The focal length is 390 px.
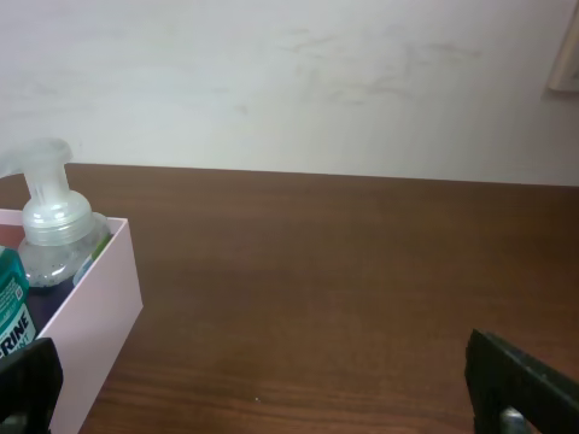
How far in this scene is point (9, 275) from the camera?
7.13 inches

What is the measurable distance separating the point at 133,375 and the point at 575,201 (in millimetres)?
623

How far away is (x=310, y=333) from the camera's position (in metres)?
0.33

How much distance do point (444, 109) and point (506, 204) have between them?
15.9 cm

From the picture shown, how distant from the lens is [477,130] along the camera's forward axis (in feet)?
1.97

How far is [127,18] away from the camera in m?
0.52

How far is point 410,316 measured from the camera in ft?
1.19

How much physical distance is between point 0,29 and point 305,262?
0.55 m

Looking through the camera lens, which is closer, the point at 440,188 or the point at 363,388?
the point at 363,388

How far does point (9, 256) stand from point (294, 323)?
8.94 inches

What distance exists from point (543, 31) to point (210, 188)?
486 mm

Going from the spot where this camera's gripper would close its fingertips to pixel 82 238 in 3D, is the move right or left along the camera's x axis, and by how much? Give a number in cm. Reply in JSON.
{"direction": "left", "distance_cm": 12.5}

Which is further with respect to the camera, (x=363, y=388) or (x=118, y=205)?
(x=118, y=205)

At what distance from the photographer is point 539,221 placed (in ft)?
1.77

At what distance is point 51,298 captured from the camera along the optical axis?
8.85 inches

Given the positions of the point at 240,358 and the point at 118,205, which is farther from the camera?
the point at 118,205

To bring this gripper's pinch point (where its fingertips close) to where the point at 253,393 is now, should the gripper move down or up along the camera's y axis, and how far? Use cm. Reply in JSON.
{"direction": "down", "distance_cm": 9.2}

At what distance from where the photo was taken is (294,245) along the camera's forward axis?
1.477ft

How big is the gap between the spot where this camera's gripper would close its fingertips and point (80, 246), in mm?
195

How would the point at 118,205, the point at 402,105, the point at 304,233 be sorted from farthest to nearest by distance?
the point at 402,105 → the point at 118,205 → the point at 304,233

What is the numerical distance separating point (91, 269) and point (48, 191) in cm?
5.6

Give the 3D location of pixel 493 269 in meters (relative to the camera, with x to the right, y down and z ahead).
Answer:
(0.215, 0.056, 0.437)

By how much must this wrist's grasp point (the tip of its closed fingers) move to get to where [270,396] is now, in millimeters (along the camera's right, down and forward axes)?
(-3, 93, 184)

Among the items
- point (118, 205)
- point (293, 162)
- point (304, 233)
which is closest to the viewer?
point (304, 233)

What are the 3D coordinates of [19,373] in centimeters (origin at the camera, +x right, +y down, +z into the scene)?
(-5.4, 3.1, 7.3)

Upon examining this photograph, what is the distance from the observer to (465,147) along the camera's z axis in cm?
61.5

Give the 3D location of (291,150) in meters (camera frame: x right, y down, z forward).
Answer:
(0.002, -0.104, 0.615)
